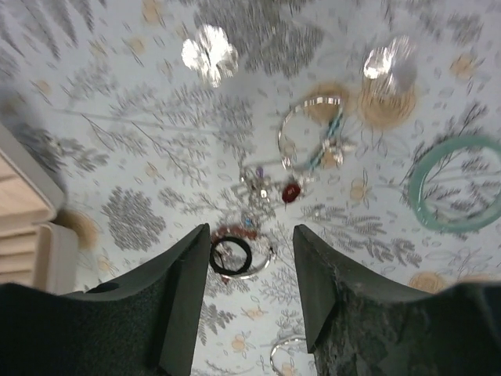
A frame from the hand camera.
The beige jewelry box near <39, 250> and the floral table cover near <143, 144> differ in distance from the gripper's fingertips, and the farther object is the beige jewelry box.
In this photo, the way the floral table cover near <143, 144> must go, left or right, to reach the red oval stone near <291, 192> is right.
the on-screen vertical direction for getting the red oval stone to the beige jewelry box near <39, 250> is down
